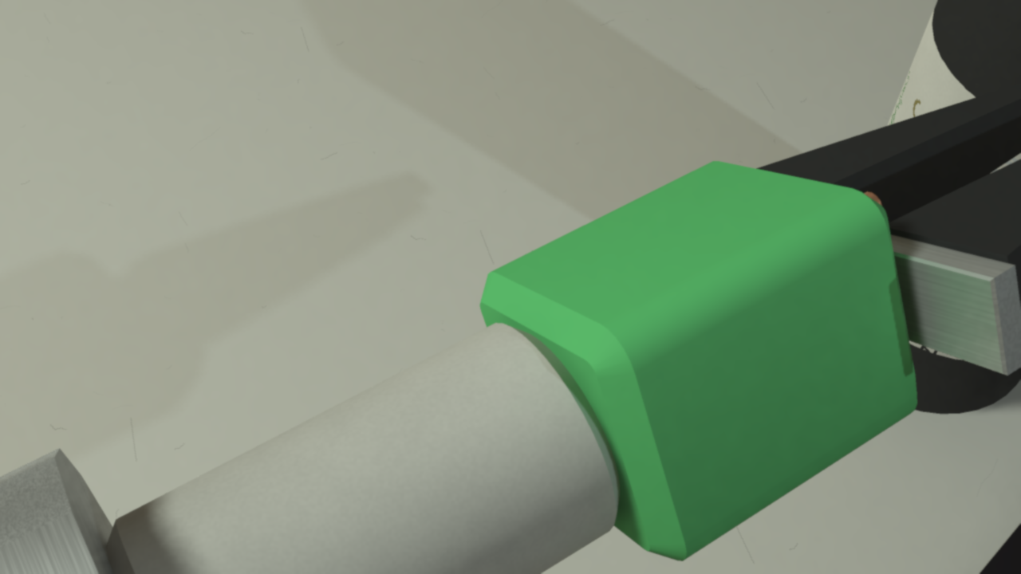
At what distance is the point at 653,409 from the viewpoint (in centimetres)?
17.4

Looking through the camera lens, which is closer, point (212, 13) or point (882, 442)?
point (882, 442)

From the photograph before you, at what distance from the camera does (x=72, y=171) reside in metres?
0.514

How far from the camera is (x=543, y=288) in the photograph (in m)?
0.193

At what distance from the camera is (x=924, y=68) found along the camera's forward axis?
13.68 inches

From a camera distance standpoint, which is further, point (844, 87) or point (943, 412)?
point (844, 87)

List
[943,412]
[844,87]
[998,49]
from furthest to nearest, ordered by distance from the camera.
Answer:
1. [844,87]
2. [943,412]
3. [998,49]

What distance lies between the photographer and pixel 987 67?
1.039 ft

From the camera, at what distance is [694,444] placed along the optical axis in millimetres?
180

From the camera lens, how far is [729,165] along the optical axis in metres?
0.221

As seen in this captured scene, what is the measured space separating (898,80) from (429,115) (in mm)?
240

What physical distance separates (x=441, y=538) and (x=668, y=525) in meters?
0.041

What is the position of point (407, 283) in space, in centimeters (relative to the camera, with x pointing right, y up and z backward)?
(-4.5, 0.2, -47.6)

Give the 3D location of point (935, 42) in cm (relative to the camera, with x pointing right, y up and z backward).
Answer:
(13.3, 7.7, -33.9)

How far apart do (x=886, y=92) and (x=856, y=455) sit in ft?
0.693

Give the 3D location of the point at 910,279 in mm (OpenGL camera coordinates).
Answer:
(72, 1, -196)

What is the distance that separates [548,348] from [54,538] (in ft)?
0.270

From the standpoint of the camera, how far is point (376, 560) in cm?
16.4

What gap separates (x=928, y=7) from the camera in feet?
1.925

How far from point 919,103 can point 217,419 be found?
0.943 ft

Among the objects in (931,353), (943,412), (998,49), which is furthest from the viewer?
(943,412)
